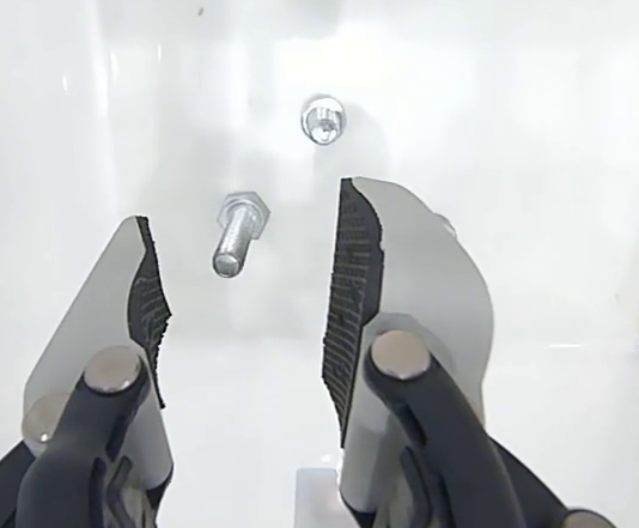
- Could you tell me how far apart the point at (457, 165) and the point at (257, 97) really are, in mm?
- I get 61 millimeters.
- Say which is nearer to the lens: the point at (257, 97) or the point at (498, 320).
- The nearer one is the point at (257, 97).
- If I'm looking through this camera, how far away is the point at (206, 525), in mm?
- 224 millimeters, roughly.
- is the point at (457, 165) closer than 300 millimeters to the camera
Answer yes or no.
- yes
- need distance the point at (558, 11) to the point at (498, 320)
(Unit: mm)
- Straight line: 94 millimeters.
- What's the camera's distance to the point at (468, 0), in mm?
- About 150 millimeters from the camera.
